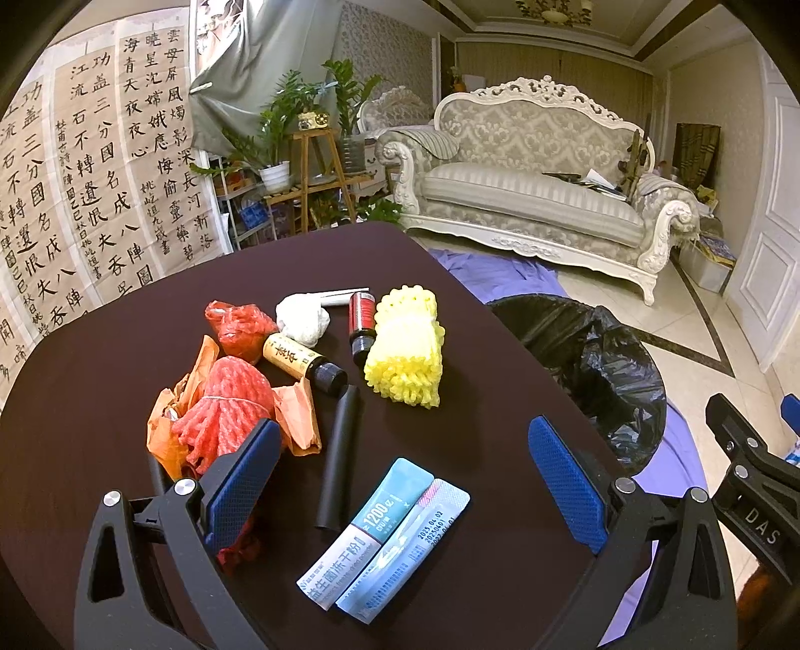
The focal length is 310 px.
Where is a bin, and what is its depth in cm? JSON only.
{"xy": [585, 370], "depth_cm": 38.3}
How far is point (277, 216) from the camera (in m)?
1.536
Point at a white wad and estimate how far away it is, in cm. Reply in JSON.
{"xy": [303, 318], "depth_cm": 22.1}
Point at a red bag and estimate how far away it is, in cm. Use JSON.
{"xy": [240, 325], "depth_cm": 20.0}
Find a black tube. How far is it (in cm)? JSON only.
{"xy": [340, 460], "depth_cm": 15.9}
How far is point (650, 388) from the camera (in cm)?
28.1
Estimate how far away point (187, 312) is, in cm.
28.7
